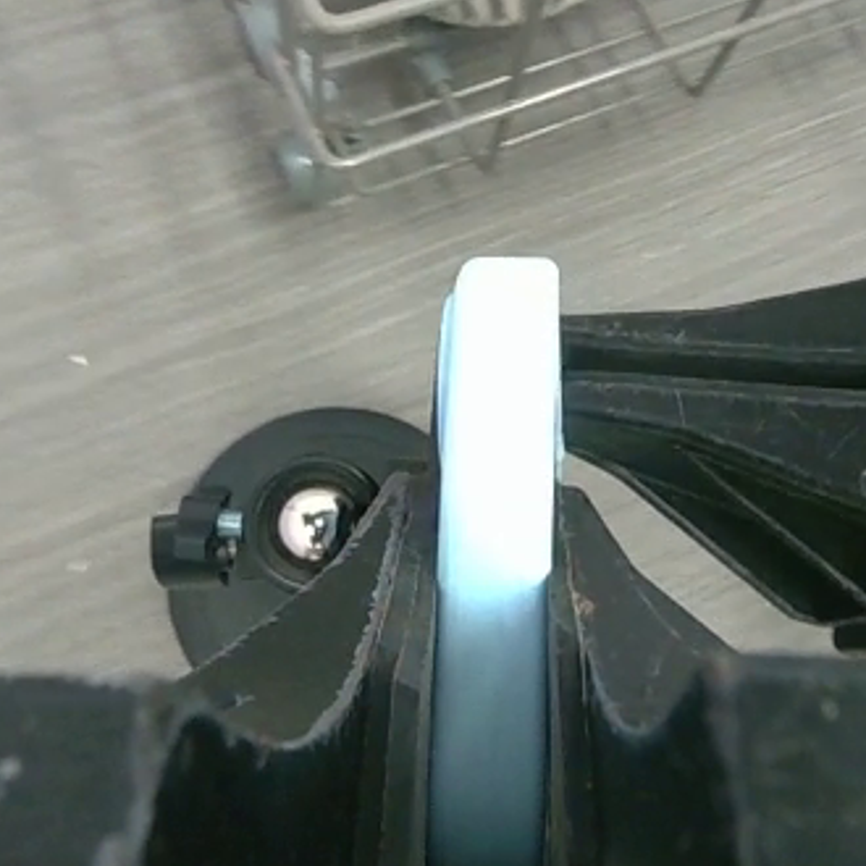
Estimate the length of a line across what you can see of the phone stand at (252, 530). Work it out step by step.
Real size ≈ 9.6 cm
Endpoints: (168, 613), (375, 412)
Size in pixels = √((375 - 168)² + (613 - 412)²) = 289 px
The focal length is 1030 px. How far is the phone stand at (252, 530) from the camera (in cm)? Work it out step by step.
Depth = focal length · real size / size in pixels = 1030 · 9.6 / 289 = 34.2 cm
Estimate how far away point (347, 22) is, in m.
0.231
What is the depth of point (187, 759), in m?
0.036
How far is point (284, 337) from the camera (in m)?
0.377
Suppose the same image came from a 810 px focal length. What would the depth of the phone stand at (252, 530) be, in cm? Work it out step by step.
Depth = focal length · real size / size in pixels = 810 · 9.6 / 289 = 26.9 cm
